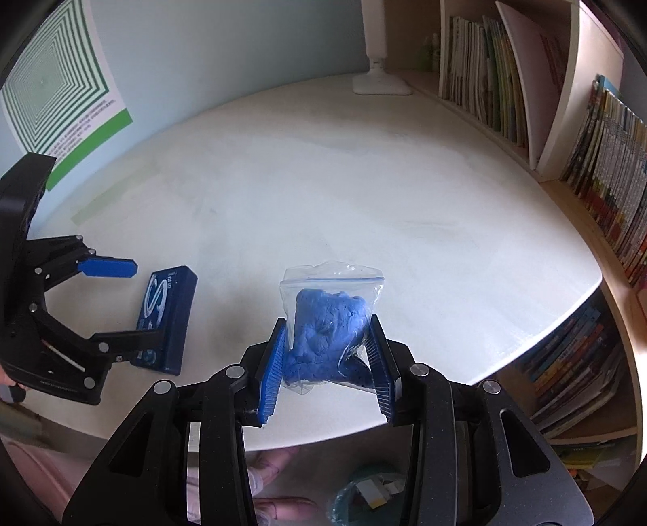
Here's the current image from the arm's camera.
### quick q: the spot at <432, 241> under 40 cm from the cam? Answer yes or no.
yes

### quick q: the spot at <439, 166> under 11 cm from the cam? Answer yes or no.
no

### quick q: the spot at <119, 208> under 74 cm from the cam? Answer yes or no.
yes

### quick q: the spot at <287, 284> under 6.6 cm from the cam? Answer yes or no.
no

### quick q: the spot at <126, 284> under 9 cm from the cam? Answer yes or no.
no

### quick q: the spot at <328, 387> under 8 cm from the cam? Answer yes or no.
no

